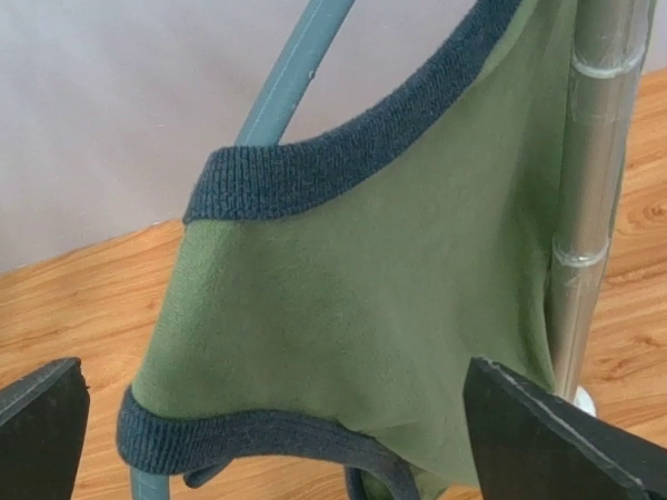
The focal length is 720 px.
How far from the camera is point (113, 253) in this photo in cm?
73.8

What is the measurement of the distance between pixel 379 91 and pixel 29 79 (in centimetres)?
30.4

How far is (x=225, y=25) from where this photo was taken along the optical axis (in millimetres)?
579

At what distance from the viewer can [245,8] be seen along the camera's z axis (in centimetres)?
57.0

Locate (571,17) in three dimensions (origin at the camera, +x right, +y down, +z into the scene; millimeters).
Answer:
(74, -73, 237)

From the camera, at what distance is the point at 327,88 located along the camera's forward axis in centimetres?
65.3

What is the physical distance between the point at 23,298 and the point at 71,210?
11.3 cm

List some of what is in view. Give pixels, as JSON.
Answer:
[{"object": "blue-grey hanger", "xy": [309, 51]}]

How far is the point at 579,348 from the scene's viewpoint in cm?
41.6

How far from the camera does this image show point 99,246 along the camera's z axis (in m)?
0.75

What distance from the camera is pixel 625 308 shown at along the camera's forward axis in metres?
0.60

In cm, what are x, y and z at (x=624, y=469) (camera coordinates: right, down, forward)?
(3.5, 2.7, 8.9)

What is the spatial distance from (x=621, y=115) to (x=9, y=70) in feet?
1.57

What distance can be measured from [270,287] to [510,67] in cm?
11.5

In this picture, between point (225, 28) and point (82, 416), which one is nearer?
point (82, 416)

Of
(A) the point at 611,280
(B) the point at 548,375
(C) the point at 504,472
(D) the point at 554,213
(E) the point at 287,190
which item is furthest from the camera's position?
(A) the point at 611,280

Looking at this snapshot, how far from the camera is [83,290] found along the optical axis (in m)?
0.72

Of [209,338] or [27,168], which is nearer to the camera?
[209,338]
